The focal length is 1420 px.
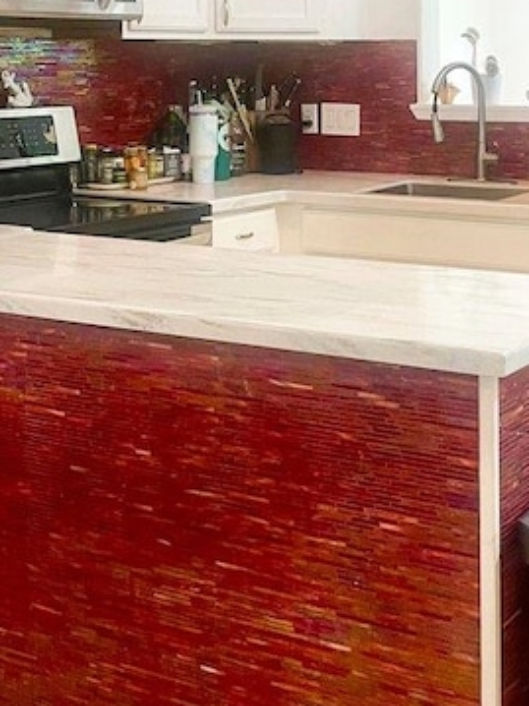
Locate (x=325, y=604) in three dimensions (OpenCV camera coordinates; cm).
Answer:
(10, 42, 238)

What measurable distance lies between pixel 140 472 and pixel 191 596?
240 millimetres

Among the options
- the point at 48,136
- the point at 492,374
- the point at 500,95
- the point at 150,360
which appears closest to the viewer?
the point at 492,374

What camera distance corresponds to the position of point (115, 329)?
8.47 ft

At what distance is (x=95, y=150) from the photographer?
15.7 feet

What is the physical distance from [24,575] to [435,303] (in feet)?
3.21

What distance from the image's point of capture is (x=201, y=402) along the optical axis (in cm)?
248

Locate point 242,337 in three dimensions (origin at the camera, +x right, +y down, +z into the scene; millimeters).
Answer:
(-35, -26, 2345)

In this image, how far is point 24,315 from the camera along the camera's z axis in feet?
8.84

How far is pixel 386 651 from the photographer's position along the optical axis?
232cm

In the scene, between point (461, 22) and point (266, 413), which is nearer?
point (266, 413)

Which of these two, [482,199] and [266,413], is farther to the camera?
[482,199]

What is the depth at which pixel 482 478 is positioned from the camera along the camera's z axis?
7.13 ft

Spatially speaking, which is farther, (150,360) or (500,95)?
(500,95)

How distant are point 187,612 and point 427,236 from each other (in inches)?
87.6

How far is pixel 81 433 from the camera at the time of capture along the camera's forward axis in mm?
2663

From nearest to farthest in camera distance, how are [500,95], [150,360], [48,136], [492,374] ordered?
[492,374] < [150,360] < [48,136] < [500,95]

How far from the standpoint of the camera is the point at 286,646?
8.01 feet

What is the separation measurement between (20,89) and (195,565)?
2.37 m

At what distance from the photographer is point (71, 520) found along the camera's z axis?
2704 millimetres

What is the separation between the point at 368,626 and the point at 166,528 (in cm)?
44

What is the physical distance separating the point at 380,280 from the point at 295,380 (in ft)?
1.45

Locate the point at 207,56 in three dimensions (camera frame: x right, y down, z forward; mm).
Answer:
(-216, -1127, 5353)
